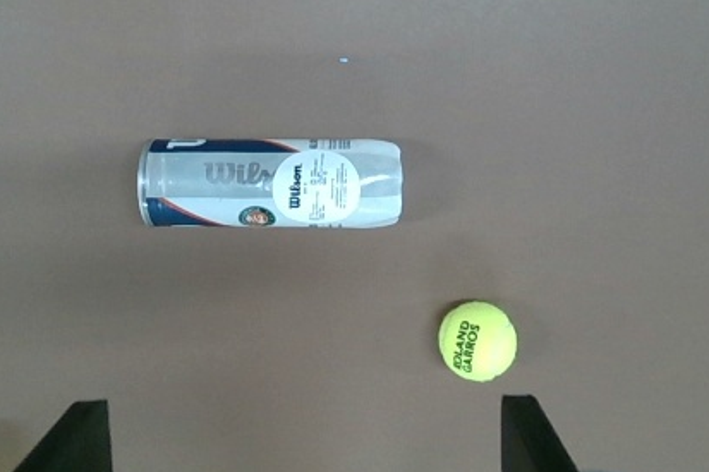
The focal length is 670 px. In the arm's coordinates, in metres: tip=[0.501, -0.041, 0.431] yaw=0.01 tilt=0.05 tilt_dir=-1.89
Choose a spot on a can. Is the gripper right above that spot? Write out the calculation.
Can: at (287, 184)
Spot straight below the gripper: (340, 163)
Gap right in the picture ≈ -0.042 m
Gap up in the picture ≈ -0.016 m
Picture right, in the arm's axes = (cos(yaw), sin(yaw)) = (cos(0.01), sin(0.01)) = (1.000, 0.010)
Picture up, in the arm's axes = (-sin(yaw), cos(yaw)) = (-0.010, 1.000)
Move = gap right * picture right + gap up * picture up = -0.042 * (1.000, 0.010) + (-0.016) * (-0.010, 1.000) = (-0.042, -0.016) m
Target = tip + move = (0.501, -0.041) + (-0.042, -0.016) = (0.459, -0.057) m
Distance to move = sqrt((-0.042)^2 + (-0.016)^2) = 0.045 m
Lined up (within 0.02 m)? 0.045 >= 0.02, so no
